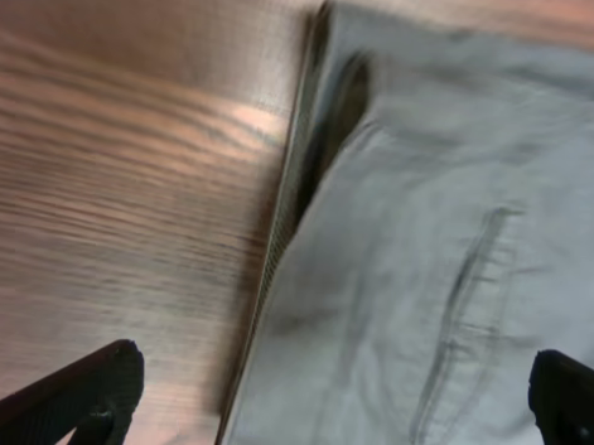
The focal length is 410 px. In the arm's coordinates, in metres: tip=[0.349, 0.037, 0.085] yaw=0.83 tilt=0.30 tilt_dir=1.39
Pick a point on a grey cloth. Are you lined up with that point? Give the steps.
Grey cloth: pixel (521, 223)
Spot straight below the gripper: (281, 232)
Gap right in the image ≈ 0.126 m
Gap up in the image ≈ -0.005 m (measured parallel to the ground, though from here the point appears above the landing spot)
Image right, in the arm's axes = (cos(yaw), sin(yaw)) = (cos(0.83), sin(0.83)) = (0.675, 0.738)
Image up, in the arm's axes = (-sin(yaw), cos(yaw)) = (-0.738, 0.675)
Move = gap right × image right + gap up × image up = 0.126 × (0.675, 0.738) + (-0.005) × (-0.738, 0.675) = (0.089, 0.090) m
Goal = tip + move = (0.349, 0.037) + (0.089, 0.090) = (0.438, 0.127) m
Length of the move = √(0.089² + 0.090²) = 0.127 m
Lined up (within 0.02 m)? 0.127 ≥ 0.02, so no
